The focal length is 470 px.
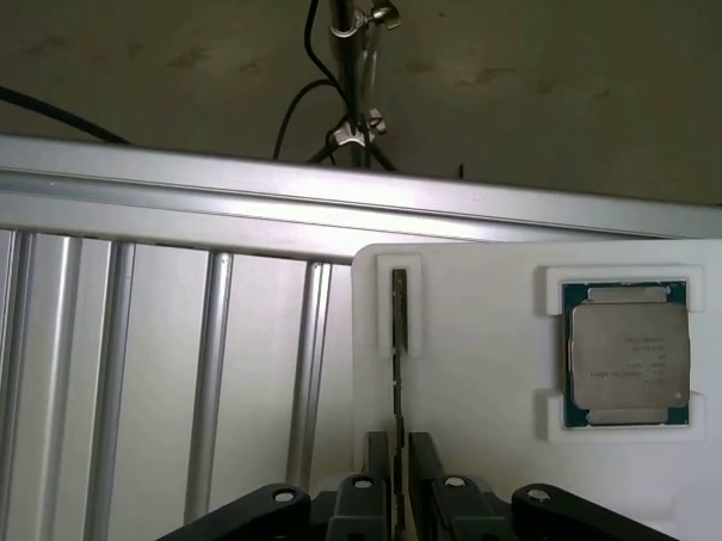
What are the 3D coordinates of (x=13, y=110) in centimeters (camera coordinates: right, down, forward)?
(-78.0, -35.9, 104.9)

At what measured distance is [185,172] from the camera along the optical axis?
7.42 inches

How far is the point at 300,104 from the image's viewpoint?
3.423 ft

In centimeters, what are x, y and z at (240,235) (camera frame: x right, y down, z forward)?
(-4.8, -1.4, 18.7)

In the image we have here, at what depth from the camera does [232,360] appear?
18.8 centimetres

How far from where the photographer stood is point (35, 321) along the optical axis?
7.39 inches

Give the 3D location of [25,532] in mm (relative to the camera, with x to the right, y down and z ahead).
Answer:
(-134, 104, 186)

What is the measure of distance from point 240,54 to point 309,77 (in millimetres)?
164

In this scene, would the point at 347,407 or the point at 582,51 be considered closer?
the point at 347,407

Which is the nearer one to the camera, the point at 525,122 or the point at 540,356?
the point at 540,356

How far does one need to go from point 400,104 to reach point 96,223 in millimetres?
958

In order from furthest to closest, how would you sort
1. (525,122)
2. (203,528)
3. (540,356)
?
(525,122) → (540,356) → (203,528)

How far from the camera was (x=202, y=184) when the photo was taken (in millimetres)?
188

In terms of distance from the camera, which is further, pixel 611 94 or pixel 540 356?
pixel 611 94

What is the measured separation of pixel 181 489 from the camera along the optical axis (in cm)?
18.7

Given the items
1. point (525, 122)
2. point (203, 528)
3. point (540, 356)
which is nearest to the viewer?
point (203, 528)

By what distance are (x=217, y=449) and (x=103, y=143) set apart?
0.132 metres

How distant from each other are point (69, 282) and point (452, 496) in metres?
0.168

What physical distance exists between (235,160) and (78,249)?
0.239 ft

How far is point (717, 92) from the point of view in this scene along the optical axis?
3.466 feet

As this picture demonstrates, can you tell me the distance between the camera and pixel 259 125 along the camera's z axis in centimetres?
104.3

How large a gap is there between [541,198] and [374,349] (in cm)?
9.0

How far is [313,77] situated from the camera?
1.051 metres
